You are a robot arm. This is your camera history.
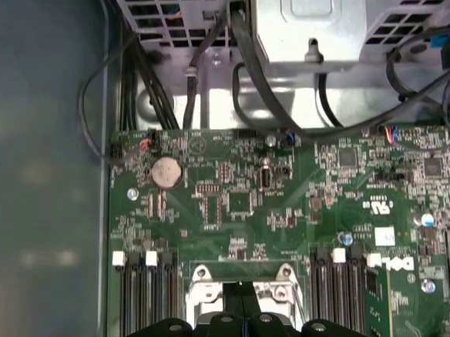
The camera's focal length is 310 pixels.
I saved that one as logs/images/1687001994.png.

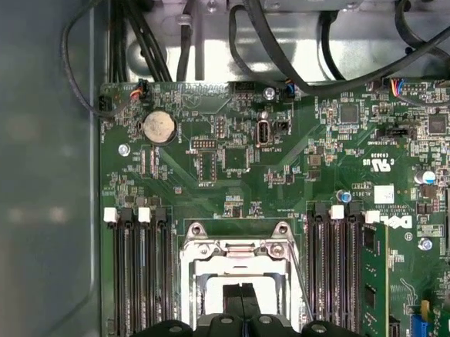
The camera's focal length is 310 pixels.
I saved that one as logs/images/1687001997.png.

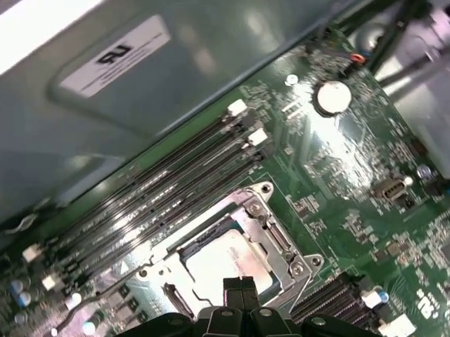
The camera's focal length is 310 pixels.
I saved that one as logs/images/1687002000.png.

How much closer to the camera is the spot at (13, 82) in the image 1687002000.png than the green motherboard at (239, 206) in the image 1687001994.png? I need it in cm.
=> 14.2
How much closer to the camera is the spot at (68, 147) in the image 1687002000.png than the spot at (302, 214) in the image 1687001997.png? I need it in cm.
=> 8.2
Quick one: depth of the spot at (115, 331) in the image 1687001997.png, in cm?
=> 19.4
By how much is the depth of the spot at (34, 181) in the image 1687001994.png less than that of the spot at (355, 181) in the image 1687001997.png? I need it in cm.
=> 6.8
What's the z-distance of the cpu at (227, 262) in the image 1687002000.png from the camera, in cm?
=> 18.4
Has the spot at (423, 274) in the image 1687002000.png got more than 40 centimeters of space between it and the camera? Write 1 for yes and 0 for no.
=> 0
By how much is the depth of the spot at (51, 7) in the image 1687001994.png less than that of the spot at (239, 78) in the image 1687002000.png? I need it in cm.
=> 3.8
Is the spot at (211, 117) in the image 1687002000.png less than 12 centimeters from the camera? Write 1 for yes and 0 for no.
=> 0
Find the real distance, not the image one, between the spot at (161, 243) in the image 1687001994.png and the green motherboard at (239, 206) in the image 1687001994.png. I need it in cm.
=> 5.7
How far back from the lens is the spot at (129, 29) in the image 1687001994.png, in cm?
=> 20.4
